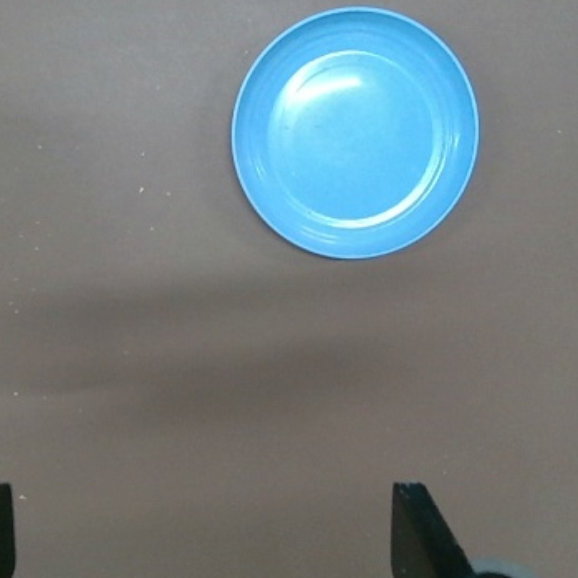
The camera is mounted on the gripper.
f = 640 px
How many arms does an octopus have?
Eight arms
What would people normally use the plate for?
A plate is normally used for serving or eating food.
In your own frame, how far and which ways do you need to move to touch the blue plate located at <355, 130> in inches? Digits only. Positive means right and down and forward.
(3.9, -5.2, 14.8)
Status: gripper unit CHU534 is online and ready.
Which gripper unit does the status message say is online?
The status message says unit CHU534 is online.
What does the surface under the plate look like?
It is a plain grey-brown surface with a few pale specks scattered on it.
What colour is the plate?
The plate is blue.
